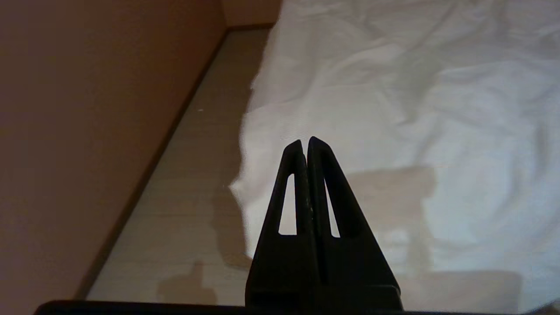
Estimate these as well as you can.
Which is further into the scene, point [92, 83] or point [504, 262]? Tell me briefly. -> Point [92, 83] is the more distant one.
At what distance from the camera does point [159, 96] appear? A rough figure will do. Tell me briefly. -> Looks like 52 in.
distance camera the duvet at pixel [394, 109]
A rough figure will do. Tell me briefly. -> Somewhere near 18 in.
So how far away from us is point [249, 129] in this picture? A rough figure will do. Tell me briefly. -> Approximately 19 in.
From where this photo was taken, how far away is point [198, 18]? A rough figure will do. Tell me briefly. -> Point [198, 18] sits about 69 in away.
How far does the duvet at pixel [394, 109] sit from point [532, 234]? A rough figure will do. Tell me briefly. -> Somewhere around 10 in.
